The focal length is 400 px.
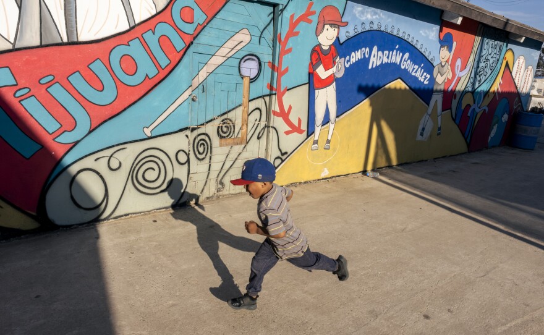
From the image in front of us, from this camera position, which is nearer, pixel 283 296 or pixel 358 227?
pixel 283 296

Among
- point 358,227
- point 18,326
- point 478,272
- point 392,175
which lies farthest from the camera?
point 392,175

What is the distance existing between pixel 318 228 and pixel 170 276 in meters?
2.18

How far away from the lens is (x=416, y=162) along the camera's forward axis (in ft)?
32.9

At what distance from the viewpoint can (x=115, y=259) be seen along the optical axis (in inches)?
160

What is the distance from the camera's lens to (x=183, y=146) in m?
5.39

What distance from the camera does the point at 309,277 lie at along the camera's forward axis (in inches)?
162

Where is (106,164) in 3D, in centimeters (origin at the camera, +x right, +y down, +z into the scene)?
(-198, -4, 473)

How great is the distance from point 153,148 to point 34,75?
1.54 meters

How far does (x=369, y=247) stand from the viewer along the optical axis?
4891mm

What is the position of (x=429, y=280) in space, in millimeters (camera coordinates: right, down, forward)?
(1679, 1204, 4234)

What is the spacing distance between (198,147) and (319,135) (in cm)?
256

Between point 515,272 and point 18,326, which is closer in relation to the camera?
point 18,326

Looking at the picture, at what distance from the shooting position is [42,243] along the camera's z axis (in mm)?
4277

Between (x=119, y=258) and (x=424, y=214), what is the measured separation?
4.51 metres

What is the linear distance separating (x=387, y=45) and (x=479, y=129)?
595cm

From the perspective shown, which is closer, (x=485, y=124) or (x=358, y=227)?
(x=358, y=227)

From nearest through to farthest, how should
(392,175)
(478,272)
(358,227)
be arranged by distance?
(478,272) → (358,227) → (392,175)

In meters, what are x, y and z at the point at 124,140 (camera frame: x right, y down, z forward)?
(-1.80, -0.33, 4.83)

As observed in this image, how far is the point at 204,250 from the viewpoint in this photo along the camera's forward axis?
4.47 metres

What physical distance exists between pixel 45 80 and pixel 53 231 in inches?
66.9

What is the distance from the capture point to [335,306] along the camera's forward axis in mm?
3629

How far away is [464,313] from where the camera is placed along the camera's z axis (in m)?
3.69
